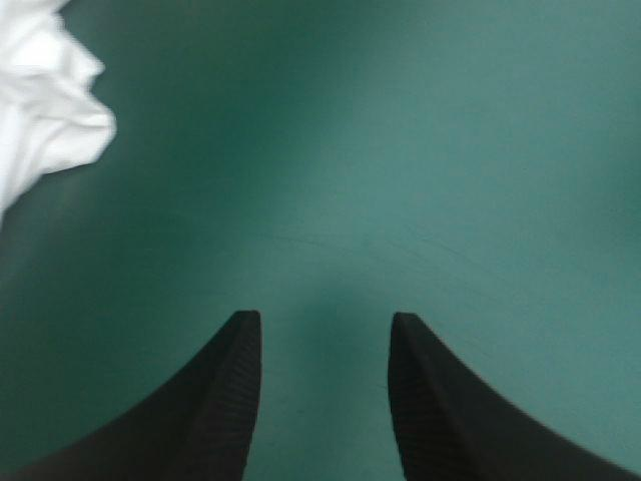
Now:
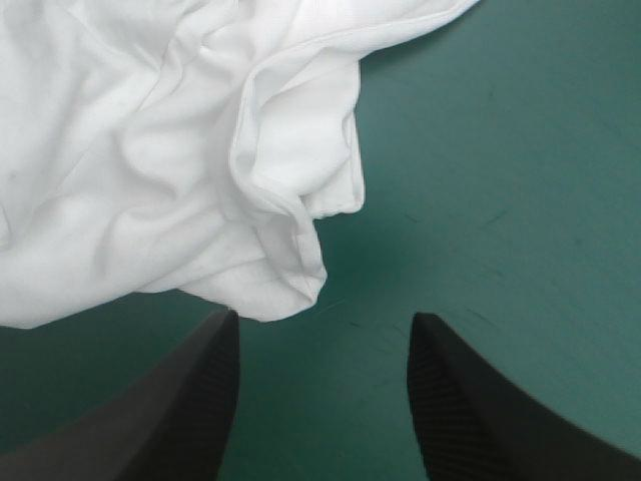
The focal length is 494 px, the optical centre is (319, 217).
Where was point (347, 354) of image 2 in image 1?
[298, 432]
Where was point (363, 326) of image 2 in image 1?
[305, 409]
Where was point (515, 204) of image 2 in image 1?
[387, 303]
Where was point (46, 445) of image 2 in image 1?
on the gripper
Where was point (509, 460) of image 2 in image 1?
on the gripper
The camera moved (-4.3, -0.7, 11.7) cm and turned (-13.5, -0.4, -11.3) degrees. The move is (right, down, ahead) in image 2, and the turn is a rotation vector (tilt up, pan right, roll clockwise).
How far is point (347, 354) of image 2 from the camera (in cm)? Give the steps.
In image 1: (298, 432)
Lens distortion: small
Without the rotation = (298, 432) rotated by (13.5, 0.4, 11.3) degrees = (275, 298)
Parallax in x = 275 - 347 = -72 px
Pixels from centre = 275 - 319 = -44 px
Depth = (focal length * move right - pixels from centre * move ahead) / parallax = (494 * (-4.3) - (-44) * 11.7) / (-72) = (-2124.2 - (-514.8)) / (-72) = -1609.4 / (-72) = 22.4 cm
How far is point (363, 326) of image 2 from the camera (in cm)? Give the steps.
In image 1: (305, 409)
Lens distortion: small
Without the rotation = (305, 409) rotated by (13.5, 0.4, 11.3) degrees = (285, 279)
Parallax in x = 285 - 363 = -78 px
Pixels from centre = 285 - 319 = -34 px
Depth = (focal length * move right - pixels from centre * move ahead) / parallax = (494 * (-4.3) - (-34) * 11.7) / (-78) = (-2124.2 - (-397.8)) / (-78) = -1726.4 / (-78) = 22.1 cm
